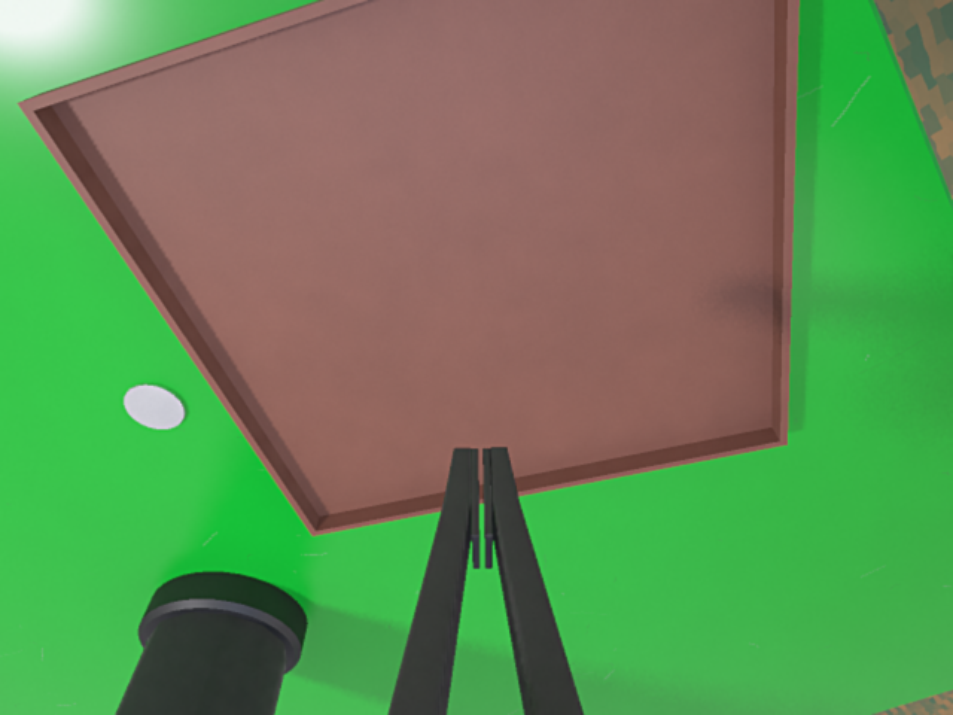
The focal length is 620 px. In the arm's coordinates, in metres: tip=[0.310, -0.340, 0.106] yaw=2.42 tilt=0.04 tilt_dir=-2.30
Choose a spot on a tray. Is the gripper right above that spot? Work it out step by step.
Tray: pixel (462, 234)
Where the gripper would land: (477, 278)
Error right in the picture: about -0.005 m
Error up in the picture: about 0.018 m
Picture right, in the arm's axes = (cos(yaw), sin(yaw)) = (cos(2.42), sin(2.42)) = (-0.751, 0.661)
Picture up, in the arm's axes = (-sin(yaw), cos(yaw)) = (-0.661, -0.751)
Move = error right * picture right + error up * picture up = -0.005 * (-0.751, 0.661) + 0.018 * (-0.661, -0.751) = (-0.008, -0.017) m
New position = tip + move = (0.310, -0.340) + (-0.008, -0.017) = (0.302, -0.357) m
Distance to move = sqrt((-0.008)^2 + (-0.017)^2) = 0.019 m
Lined up (within 0.02 m)? 0.019 < 0.02, so yes
